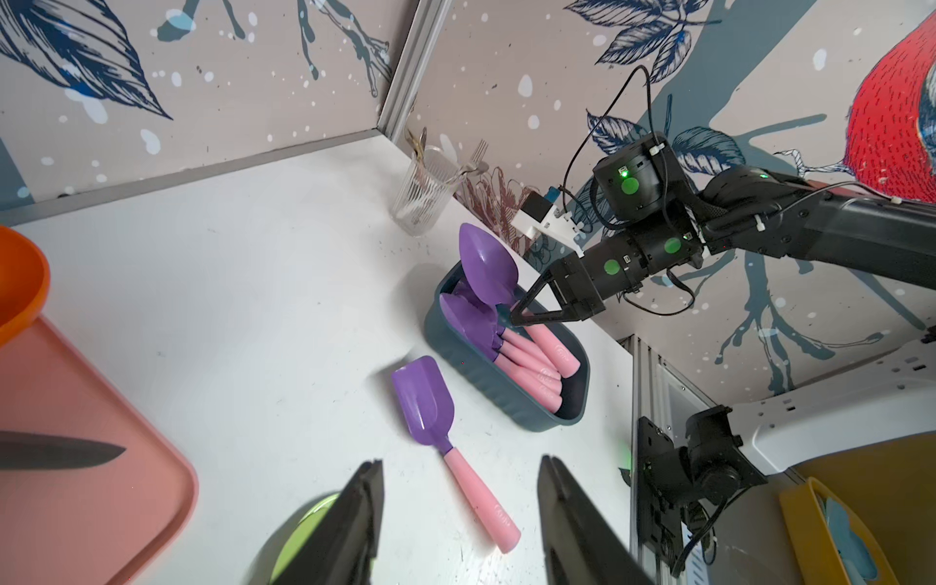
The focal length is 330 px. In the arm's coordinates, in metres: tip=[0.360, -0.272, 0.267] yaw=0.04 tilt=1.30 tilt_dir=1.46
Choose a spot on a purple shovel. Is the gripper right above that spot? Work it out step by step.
Purple shovel: pixel (420, 386)
Where the gripper would land: (309, 578)
Offset right in the image ≈ 0.068 m
Offset up in the image ≈ 0.159 m
Image right, in the arm's axes = (cos(yaw), sin(yaw)) = (cos(0.04), sin(0.04)) = (0.999, 0.040)
Image up, in the arm's axes = (-sin(yaw), cos(yaw)) = (-0.040, 0.999)
Move = offset right × image right + offset up × image up = 0.068 × (0.999, 0.040) + 0.159 × (-0.040, 0.999) = (0.062, 0.162) m
New position = tip + move = (0.360, -0.272) + (0.062, 0.162) = (0.422, -0.110) m
Length of the move = √(0.062² + 0.162²) = 0.173 m
Lined up (within 0.02 m)? 0.173 ≥ 0.02, so no
